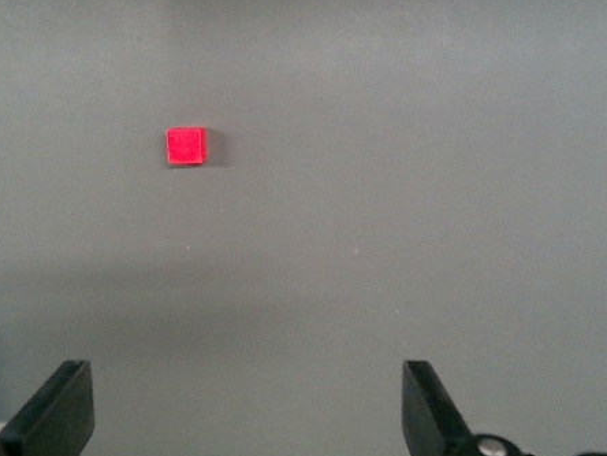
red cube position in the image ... (187, 145)
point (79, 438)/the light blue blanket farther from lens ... No light blue blanket in view.
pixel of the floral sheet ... Not in frame.
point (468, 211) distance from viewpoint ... 24 in.
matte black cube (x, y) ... Not visible.
